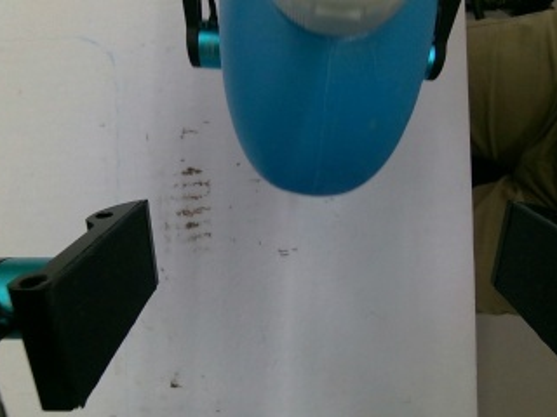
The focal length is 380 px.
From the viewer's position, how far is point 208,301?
31.9 centimetres

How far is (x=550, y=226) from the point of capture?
81 mm

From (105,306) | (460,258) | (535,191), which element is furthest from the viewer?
(535,191)

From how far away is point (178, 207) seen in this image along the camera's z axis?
0.32m

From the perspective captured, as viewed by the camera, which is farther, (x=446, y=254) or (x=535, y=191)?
(x=535, y=191)

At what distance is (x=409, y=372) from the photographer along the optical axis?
315mm

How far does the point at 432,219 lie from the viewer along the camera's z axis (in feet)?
1.03

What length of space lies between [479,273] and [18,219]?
468 millimetres

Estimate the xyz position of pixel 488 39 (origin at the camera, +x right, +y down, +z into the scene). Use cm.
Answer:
(25.5, -20.7, 44.8)

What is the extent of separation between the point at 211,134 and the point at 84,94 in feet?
0.37

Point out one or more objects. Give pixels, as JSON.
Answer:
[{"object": "bottle", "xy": [322, 96]}]

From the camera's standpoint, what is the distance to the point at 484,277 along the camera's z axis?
0.43m

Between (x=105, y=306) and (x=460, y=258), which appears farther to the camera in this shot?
(x=460, y=258)

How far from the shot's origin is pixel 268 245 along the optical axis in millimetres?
318

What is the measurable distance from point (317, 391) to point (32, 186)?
296 mm

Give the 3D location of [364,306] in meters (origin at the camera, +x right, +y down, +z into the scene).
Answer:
(0.073, 0.083, 0.316)

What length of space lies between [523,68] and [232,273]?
40.8 centimetres

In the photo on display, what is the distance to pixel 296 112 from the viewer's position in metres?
0.10
